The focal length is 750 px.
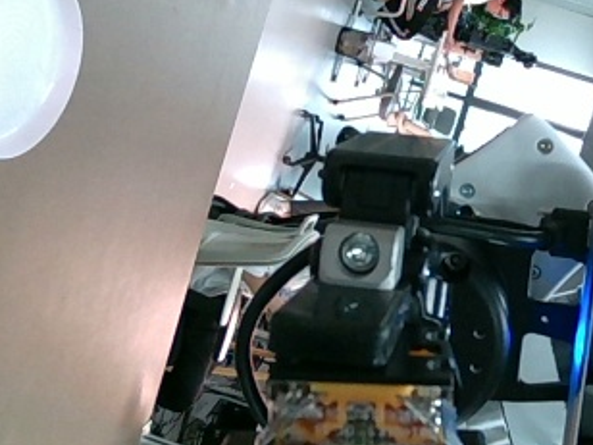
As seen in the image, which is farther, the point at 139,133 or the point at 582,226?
the point at 139,133

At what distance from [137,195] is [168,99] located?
0.495 feet

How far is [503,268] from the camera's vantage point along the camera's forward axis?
0.282 metres

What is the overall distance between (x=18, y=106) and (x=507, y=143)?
1.965 feet

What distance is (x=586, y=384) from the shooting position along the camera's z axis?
26.1 cm

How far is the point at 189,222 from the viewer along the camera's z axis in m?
1.418

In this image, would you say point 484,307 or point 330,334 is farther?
point 484,307

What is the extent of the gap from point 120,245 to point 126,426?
45.7 cm

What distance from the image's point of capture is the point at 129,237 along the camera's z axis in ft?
3.858

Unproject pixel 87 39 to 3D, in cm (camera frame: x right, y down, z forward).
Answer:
(-23.2, -20.7, 87.1)

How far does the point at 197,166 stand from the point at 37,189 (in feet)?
1.629

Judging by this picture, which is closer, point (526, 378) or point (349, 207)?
point (349, 207)

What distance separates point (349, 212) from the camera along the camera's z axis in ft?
0.583

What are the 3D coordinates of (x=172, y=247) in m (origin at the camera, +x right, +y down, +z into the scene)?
(-0.217, 0.043, 1.381)

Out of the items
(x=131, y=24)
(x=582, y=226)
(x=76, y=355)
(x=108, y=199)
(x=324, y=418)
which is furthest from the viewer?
(x=76, y=355)

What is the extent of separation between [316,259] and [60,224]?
83.6 cm

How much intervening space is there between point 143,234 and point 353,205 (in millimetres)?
1081

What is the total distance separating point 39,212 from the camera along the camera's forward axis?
0.901m

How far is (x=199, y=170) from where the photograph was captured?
1.383m

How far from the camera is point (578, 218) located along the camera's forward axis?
26.8cm

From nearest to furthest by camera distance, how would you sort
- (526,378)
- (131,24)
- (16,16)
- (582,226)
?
(582,226), (526,378), (16,16), (131,24)

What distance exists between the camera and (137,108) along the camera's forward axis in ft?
3.462

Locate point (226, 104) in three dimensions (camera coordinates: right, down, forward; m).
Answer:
(-0.126, -0.219, 1.405)
